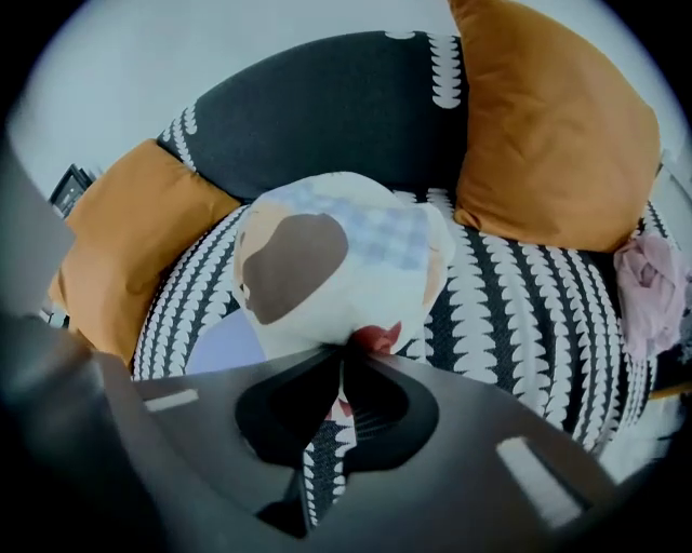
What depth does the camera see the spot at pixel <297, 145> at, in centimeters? about 26.3 centimeters
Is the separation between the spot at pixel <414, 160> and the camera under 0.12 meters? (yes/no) no
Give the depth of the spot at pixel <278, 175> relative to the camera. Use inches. about 12.5 inches
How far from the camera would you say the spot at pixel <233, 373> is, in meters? about 0.062 meters
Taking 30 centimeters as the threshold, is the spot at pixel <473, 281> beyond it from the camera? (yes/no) no
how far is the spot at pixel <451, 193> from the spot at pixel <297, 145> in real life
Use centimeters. about 32.4 centimeters
